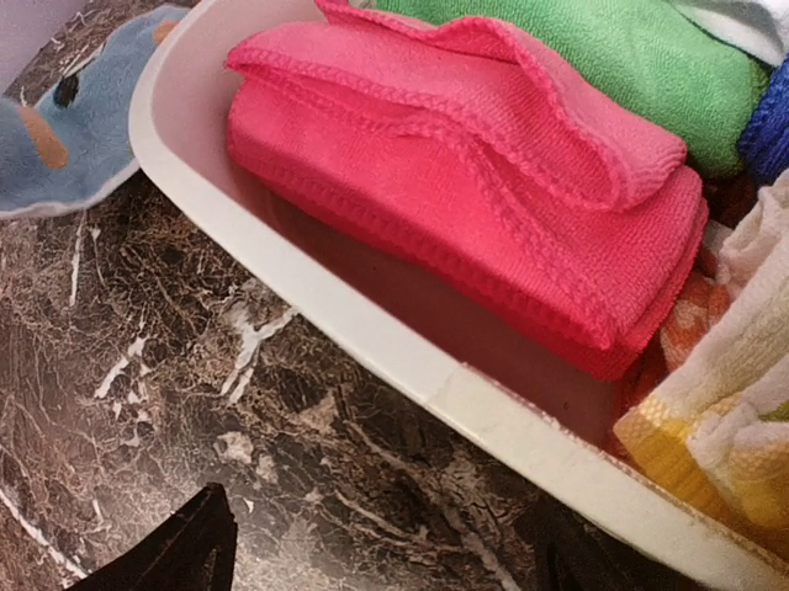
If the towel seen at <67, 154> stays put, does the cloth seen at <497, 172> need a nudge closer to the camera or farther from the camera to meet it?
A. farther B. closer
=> A
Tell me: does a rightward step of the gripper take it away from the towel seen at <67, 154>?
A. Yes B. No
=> A
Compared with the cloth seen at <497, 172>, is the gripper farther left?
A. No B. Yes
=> B
